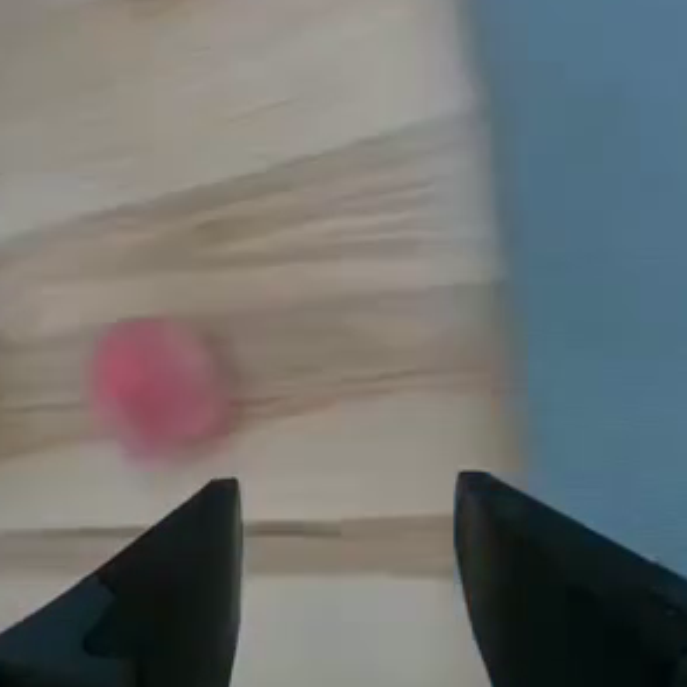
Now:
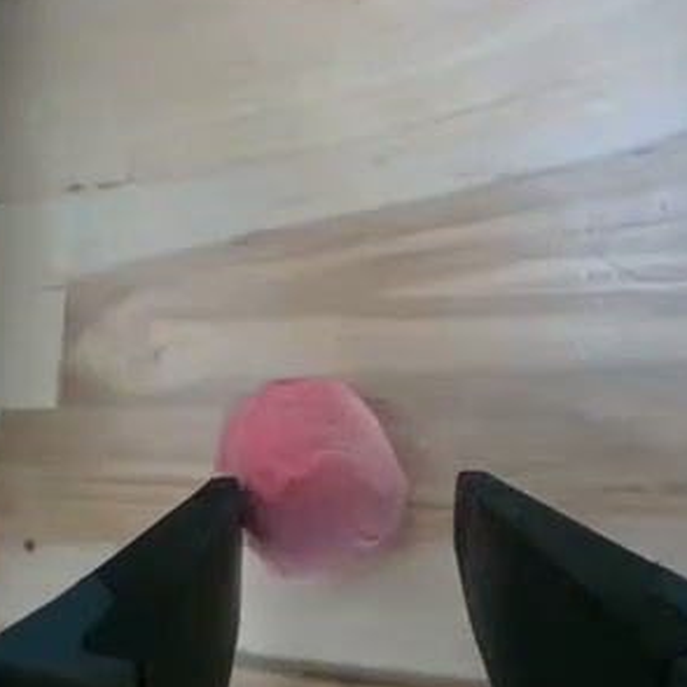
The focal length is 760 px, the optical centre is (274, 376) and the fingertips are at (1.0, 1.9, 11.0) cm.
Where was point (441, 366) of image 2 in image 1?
[247, 303]
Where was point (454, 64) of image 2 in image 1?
[247, 76]
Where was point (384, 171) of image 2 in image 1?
[198, 159]
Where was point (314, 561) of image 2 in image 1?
[161, 454]
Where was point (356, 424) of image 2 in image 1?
[183, 348]
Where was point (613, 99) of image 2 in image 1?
[365, 99]
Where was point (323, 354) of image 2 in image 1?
[162, 300]
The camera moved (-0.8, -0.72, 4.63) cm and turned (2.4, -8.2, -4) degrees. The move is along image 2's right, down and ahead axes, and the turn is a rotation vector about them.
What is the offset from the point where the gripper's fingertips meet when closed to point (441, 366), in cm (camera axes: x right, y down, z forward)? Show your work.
Match in image 1: (247, 303)
Lens distortion: small
With the camera's turn undone = (247, 303) rotated by (-2.4, 8.2, 4) degrees = (360, 337)
Disparity in x = 360 - 441 = -81 px
Pixels from centre = 360 - 274 = 86 px
Depth = (focal length × move right - pixels from centre × move ahead) / disparity = (760 × (-0.8) - 86 × 4.63) / (-81) = (-608 - 398.18) / (-81) = -1006.18 / (-81) = 12.4 cm
Right of the camera = (x - centre x) × depth / focal length = (441 - 274) × 12.4 / 760 = 2.7 cm
Down from the camera = (y - centre y) × depth / focal length = (366 - 376) × 12.4 / 760 = -0.2 cm
Offset = (right, down, depth) - fingertips = (2.7, -0.2, 12.4) - (1.0, 1.9, 11.0) = (1.7, -2.1, 1.4) cm
Between the fingers? no
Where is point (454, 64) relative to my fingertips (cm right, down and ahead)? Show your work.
Match in image 1: (247, 76)
Lens distortion: small
With the camera's turn undone = (247, 76) rotated by (-2.4, 8.2, 4) degrees = (375, 113)
Disparity in x = 375 - 454 = -79 px
Pixels from centre = 375 - 274 = 101 px
Depth = (focal length × move right - pixels from centre × move ahead) / disparity = (760 × (-0.8) - 101 × 4.63) / (-79) = (-608 - 467.63) / (-79) = -1075.63 / (-79) = 13.6 cm
Right of the camera = (x - centre x) × depth / focal length = (454 - 274) × 13.6 / 760 = 3.2 cm
Down from the camera = (y - centre y) × depth / focal length = (64 - 376) × 13.6 / 760 = -5.6 cm
Offset = (right, down, depth) - fingertips = (3.2, -5.6, 13.6) - (1.0, 1.9, 11.0) = (2.2, -7.5, 2.6) cm
Between the fingers? no
